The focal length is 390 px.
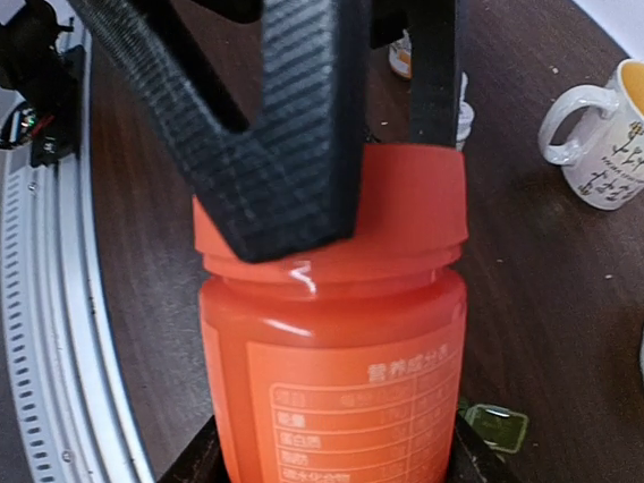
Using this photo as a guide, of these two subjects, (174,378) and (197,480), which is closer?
(197,480)

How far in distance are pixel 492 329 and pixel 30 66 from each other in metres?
0.499

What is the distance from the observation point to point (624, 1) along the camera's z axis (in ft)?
1.198

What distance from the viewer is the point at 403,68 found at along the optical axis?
1.137ft

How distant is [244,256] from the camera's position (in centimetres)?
4.5

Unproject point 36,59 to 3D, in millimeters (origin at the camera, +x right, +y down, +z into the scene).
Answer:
(-303, -188, 297)

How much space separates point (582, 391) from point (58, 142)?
55.7cm

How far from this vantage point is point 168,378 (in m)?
0.267

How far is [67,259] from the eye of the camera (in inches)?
12.02

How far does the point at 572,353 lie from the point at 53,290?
451 mm

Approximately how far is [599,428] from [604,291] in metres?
0.118

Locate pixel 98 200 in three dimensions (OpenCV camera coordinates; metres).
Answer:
(-0.217, -0.038, 0.328)

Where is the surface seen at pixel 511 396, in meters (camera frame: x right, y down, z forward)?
(0.141, 0.117, 0.249)

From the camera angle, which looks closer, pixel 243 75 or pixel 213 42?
pixel 243 75

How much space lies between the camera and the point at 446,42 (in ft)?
0.275

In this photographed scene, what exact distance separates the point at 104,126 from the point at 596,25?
67.8 cm

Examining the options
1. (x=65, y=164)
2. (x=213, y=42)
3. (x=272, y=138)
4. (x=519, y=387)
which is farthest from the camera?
(x=213, y=42)

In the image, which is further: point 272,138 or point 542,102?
point 542,102

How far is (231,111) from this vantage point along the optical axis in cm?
4.5

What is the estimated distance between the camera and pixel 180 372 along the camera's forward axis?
0.268m

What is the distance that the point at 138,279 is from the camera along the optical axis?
0.297 metres

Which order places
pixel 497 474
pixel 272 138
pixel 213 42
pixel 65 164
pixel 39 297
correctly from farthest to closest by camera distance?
pixel 213 42 > pixel 65 164 > pixel 39 297 > pixel 497 474 > pixel 272 138
